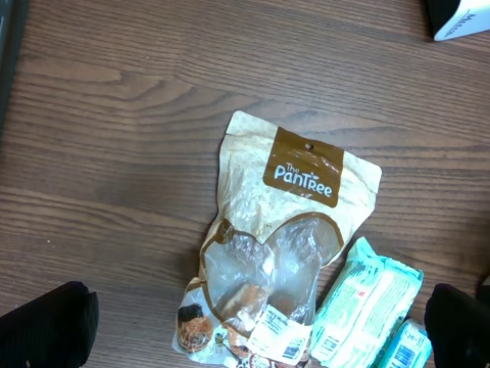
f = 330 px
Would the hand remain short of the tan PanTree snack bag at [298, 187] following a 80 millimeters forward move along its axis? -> Yes.
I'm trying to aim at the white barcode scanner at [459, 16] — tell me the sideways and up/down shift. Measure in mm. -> 183 millimeters to the right; 78 millimeters up.
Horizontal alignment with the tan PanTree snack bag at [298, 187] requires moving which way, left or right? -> Right.
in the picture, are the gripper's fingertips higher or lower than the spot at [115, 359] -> Higher.
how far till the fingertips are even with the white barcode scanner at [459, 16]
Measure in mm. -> 253 millimeters.
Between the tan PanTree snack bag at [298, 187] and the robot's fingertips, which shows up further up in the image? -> The tan PanTree snack bag at [298, 187].
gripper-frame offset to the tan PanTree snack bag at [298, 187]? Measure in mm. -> 40 millimeters to the right; 56 millimeters down; 185 millimeters forward.
